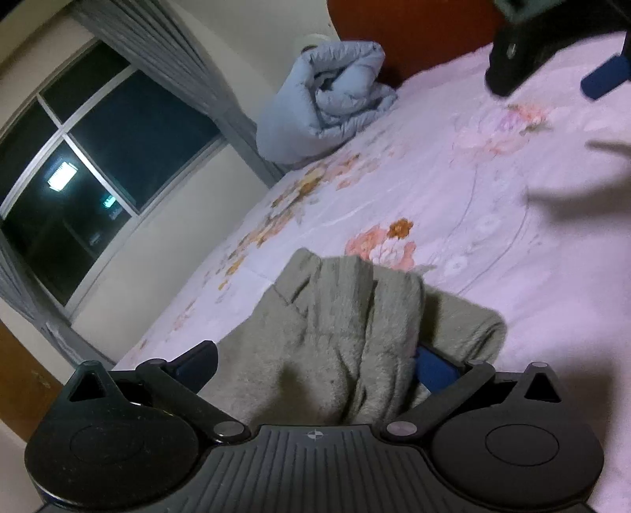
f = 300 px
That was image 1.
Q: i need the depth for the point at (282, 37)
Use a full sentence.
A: Looking through the camera, the point at (282, 37) is about 1.22 metres away.
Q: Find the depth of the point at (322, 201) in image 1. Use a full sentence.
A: Relative to the camera, the point at (322, 201) in image 1 sits at a depth of 0.60 metres.
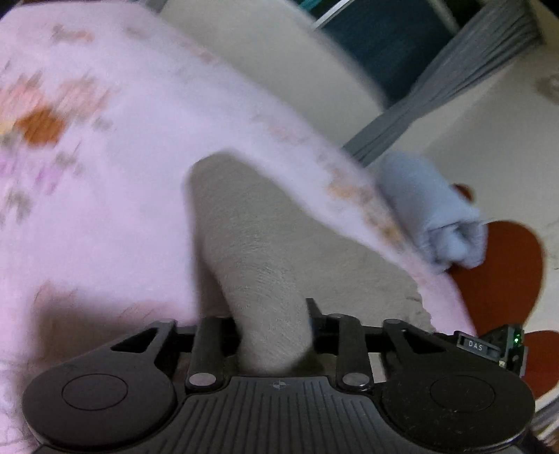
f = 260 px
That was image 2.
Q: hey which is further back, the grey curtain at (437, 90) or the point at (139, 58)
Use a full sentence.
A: When the grey curtain at (437, 90) and the point at (139, 58) are compared by camera distance, the farther is the grey curtain at (437, 90).
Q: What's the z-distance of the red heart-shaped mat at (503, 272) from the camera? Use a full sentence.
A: The estimated depth of the red heart-shaped mat at (503, 272) from the camera is 0.92 metres.
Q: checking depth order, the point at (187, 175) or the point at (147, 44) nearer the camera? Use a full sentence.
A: Between the point at (187, 175) and the point at (147, 44), the one closer to the camera is the point at (187, 175).
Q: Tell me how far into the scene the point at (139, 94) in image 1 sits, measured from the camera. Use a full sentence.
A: The range from the camera to the point at (139, 94) in image 1 is 1.41 metres.
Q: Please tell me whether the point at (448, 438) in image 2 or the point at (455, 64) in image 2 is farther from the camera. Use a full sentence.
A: Seen from the camera, of the point at (448, 438) in image 2 and the point at (455, 64) in image 2 the further one is the point at (455, 64) in image 2.
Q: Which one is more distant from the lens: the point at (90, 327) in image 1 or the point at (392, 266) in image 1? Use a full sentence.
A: Between the point at (90, 327) in image 1 and the point at (392, 266) in image 1, the object deeper in the scene is the point at (90, 327) in image 1.
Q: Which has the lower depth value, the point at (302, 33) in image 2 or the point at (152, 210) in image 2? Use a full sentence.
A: Comparing how far the point at (302, 33) in image 2 and the point at (152, 210) in image 2 are from the camera, the nearer is the point at (152, 210) in image 2.
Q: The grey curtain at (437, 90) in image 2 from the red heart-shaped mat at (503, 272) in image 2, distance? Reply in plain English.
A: Straight-line distance, the grey curtain at (437, 90) in image 2 to the red heart-shaped mat at (503, 272) in image 2: 1.21 metres.
